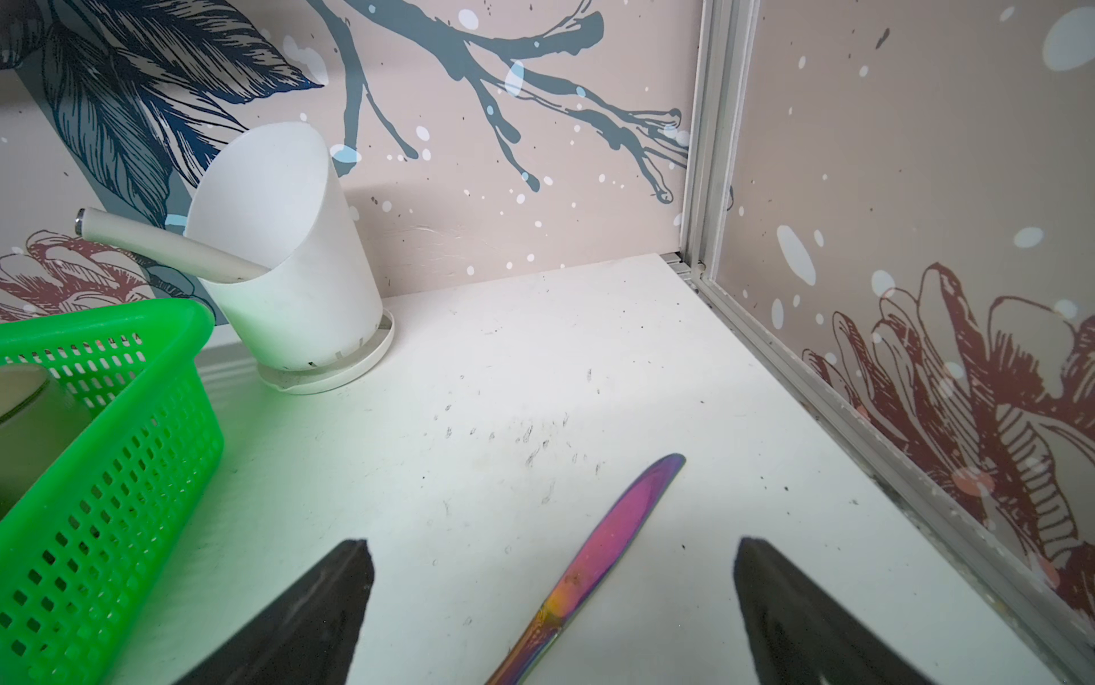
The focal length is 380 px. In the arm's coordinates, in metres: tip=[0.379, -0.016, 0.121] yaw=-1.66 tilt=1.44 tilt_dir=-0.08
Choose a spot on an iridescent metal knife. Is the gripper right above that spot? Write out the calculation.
Iridescent metal knife: pixel (617, 520)
Going straight down, the gripper lands: below the image
Offset right in the image ≈ 0.034 m
Offset up in the image ≈ 0.081 m
Image right, in the arm's axes = (cos(yaw), sin(yaw)) = (cos(-1.66), sin(-1.66)) = (-0.089, -0.996)
Image up, in the arm's axes = (-sin(yaw), cos(yaw)) = (0.996, -0.089)
Move = offset right * image right + offset up * image up = 0.034 * (-0.089, -0.996) + 0.081 * (0.996, -0.089) = (0.078, -0.041) m
Goal = tip + move = (0.379, -0.016) + (0.078, -0.041) = (0.457, -0.057) m
Distance to move = sqrt(0.078^2 + (-0.041)^2) = 0.088 m
Lined up (within 0.02 m)? 0.088 >= 0.02, so no
